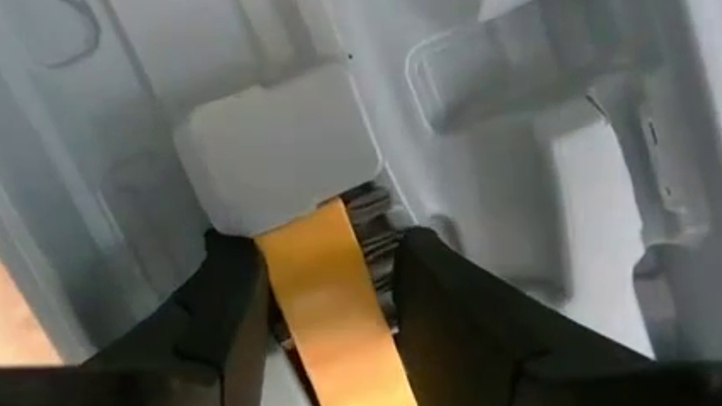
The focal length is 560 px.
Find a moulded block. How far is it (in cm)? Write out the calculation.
Pixel: (268, 154)
Edges: (192, 183), (363, 120)
Span in the image = sqrt((363 - 192)^2 + (183 - 120)^2) = 182 px
Actual span ≈ 3.1 cm
Depth = focal length * actual span / span in the image = 560 * 3.1 / 182 = 9.5 cm
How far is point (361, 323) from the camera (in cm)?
9.5
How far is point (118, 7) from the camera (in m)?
0.097
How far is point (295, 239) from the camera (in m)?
0.094
